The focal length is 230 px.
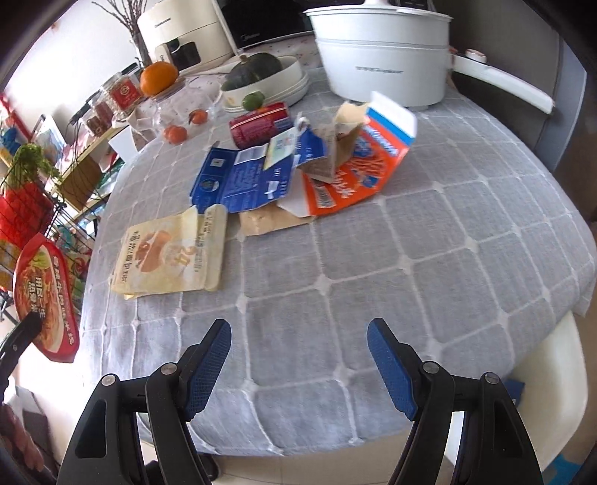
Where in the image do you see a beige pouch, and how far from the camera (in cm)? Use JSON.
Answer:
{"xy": [171, 254], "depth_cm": 20.9}

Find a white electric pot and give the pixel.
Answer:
(380,56)

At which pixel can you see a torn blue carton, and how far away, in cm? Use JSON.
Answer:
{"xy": [242, 177], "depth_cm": 25.1}

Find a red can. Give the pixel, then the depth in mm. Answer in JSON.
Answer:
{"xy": [259, 122], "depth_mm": 260}

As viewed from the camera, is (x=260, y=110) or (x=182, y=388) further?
(x=260, y=110)

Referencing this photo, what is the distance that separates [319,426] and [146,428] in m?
0.18

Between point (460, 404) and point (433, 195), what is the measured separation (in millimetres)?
199

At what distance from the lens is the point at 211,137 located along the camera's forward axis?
1.149ft

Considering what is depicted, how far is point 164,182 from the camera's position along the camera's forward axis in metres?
0.32

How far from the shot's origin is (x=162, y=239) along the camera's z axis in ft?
0.71

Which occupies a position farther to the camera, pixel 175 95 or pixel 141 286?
pixel 175 95

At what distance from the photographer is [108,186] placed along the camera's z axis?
2.044 ft

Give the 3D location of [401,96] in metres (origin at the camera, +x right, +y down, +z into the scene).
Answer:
(0.148, -0.242, 0.245)

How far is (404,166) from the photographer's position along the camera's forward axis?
0.22 metres

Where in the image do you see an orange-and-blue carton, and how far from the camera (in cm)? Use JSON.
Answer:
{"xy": [358, 167], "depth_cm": 22.0}

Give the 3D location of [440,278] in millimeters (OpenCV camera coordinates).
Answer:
(114, 13, 161)

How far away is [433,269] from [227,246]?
191 millimetres

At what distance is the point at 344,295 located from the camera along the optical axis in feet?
0.57

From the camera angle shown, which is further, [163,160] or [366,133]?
[163,160]

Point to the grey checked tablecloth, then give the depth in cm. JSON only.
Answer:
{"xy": [428, 260], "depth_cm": 17.0}

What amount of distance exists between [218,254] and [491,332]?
254 millimetres

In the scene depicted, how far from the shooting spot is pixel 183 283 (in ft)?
0.65

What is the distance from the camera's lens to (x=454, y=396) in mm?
54
